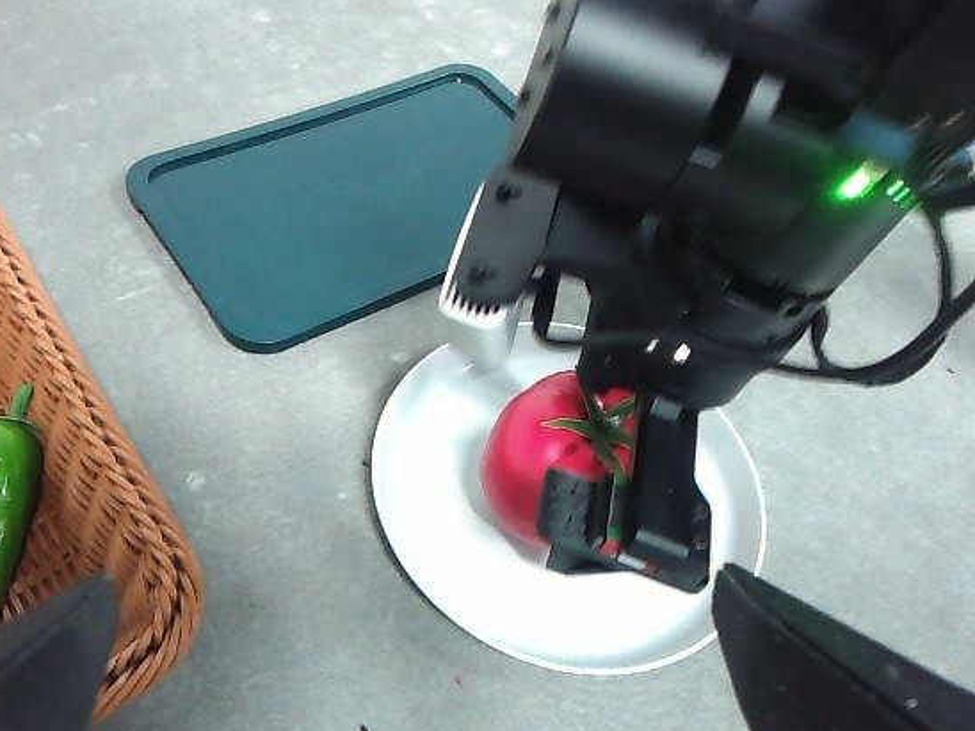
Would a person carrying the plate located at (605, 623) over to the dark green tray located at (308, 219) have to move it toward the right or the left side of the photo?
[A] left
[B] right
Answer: A
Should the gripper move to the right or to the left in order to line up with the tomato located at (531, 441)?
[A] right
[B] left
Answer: A
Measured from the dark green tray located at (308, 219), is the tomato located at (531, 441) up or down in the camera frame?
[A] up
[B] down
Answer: B
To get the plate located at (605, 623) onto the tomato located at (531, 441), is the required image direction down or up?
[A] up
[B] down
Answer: A
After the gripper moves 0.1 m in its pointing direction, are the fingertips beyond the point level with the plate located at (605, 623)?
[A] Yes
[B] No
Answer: B
